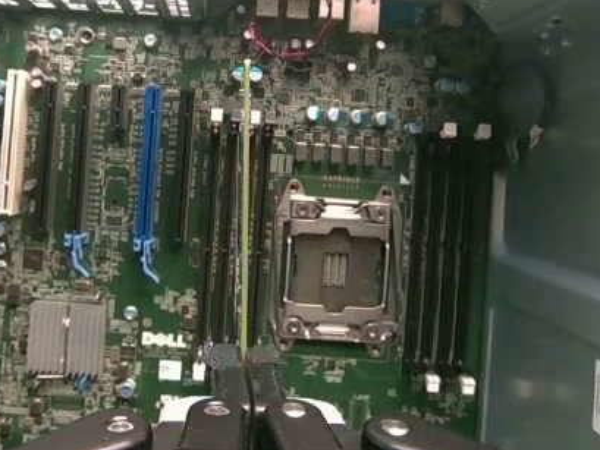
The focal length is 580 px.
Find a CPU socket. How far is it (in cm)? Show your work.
Pixel: (338, 246)
Edge pixels: (333, 340), (340, 199)
Size in pixels = √((340 − 333)² + (340 − 199)²) = 141 px
Actual size ≈ 8.4 cm
Distance = focal length × actual size ÷ size in pixels = 580 × 8.4 ÷ 141 = 34.6 cm
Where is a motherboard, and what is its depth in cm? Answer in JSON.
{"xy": [113, 166], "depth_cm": 35.2}
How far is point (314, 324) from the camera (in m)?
0.34
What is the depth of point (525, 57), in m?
0.32
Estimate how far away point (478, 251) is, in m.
0.35
